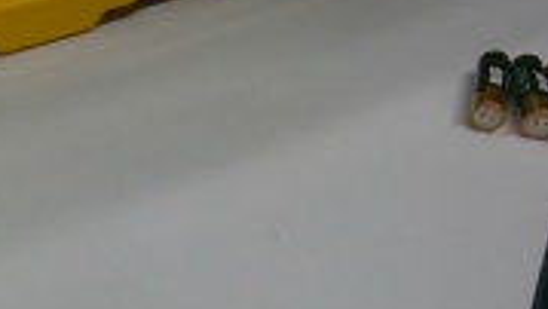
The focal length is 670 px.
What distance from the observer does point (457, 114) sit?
1.023 feet

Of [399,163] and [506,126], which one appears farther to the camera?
[506,126]

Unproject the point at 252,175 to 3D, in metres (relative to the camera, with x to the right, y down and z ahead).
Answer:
(-0.009, 0.008, 0.259)

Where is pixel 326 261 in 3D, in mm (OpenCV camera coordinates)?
(17, 36, 229)

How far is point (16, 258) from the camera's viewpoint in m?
0.207

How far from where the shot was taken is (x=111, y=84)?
0.293 metres

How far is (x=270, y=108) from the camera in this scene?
296mm

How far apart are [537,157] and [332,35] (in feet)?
0.376

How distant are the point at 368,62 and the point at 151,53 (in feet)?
0.344

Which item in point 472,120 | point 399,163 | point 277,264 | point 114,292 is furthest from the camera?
point 472,120

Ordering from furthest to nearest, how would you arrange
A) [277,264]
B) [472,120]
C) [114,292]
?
[472,120], [277,264], [114,292]

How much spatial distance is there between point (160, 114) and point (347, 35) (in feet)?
0.396

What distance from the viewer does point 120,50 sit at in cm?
31.6

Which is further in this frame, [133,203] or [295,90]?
[295,90]

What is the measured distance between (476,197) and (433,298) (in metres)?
0.058

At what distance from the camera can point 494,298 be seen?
0.229m

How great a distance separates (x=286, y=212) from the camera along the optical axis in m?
0.245

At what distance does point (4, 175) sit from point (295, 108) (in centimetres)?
12.8

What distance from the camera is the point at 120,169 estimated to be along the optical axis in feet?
0.819

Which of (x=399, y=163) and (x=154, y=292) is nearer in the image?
(x=154, y=292)

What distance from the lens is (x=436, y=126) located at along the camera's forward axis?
11.90 inches

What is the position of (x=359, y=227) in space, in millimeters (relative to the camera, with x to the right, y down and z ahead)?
(29, 26, 246)

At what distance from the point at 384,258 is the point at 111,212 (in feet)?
0.312
